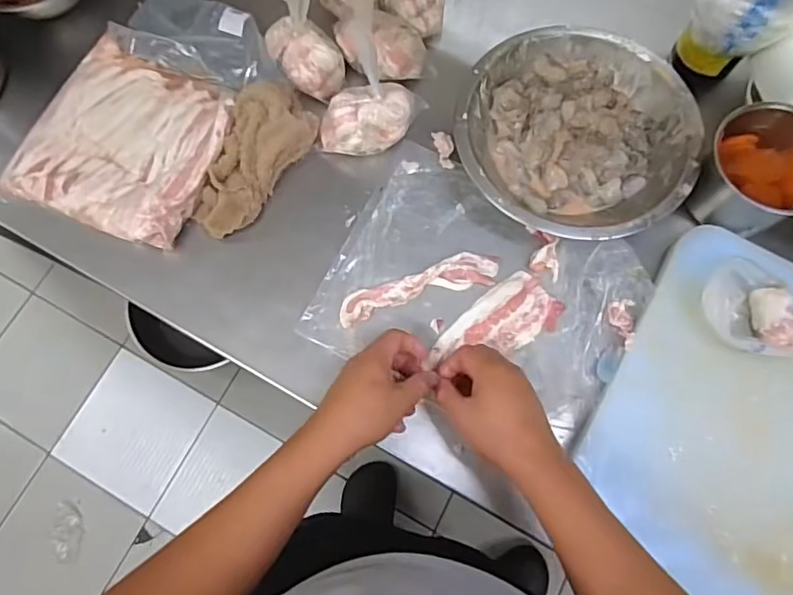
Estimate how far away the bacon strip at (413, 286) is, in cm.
59.2
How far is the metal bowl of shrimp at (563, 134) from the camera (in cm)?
61.4
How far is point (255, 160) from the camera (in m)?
0.59
